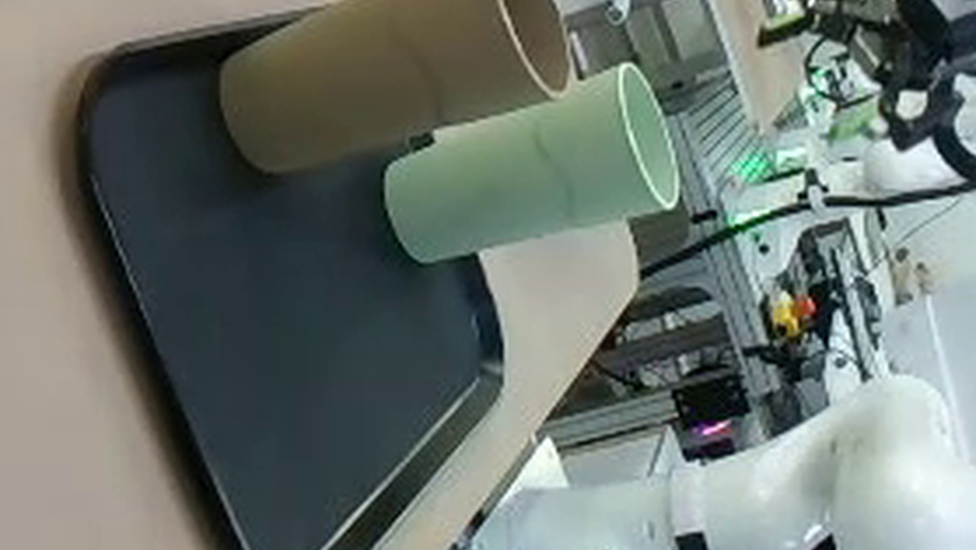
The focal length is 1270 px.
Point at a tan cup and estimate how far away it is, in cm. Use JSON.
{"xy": [442, 43], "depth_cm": 55.2}
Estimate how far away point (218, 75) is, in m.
0.620
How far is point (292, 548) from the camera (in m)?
0.558
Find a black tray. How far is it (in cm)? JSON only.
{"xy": [327, 366], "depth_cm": 63.9}
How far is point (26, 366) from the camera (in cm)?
44.2
